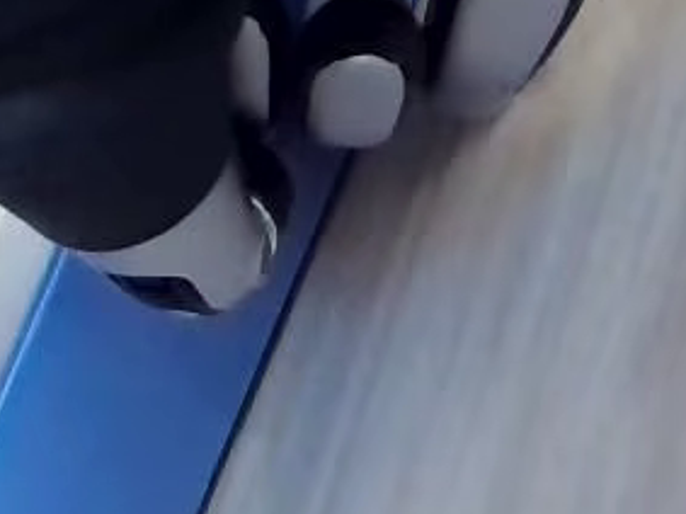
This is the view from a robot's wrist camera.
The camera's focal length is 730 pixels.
What is the depth value of the spot at (52,367)? Answer in a sentence.
Measured from the camera, the spot at (52,367) is 13.0 cm away.

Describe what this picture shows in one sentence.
A close-up, blurry view shows black and white gripper fingers over a smooth blue object beside a pale, wood-like surface.

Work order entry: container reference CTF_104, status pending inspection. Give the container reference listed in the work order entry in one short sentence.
The container reference is CTF_104.

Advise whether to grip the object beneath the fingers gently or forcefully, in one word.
Gently

What is the distance between the spot at (110,442) and the spot at (670,340), measured point to point? Answer in a sentence.
From the spot at (110,442) to the spot at (670,340) it is 10.2 cm.

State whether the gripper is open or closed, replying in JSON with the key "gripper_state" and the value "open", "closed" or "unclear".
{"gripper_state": "unclear"}

distance camera the spot at (670,340)
Answer in a sentence.
Measured from the camera, the spot at (670,340) is 8.9 cm away.

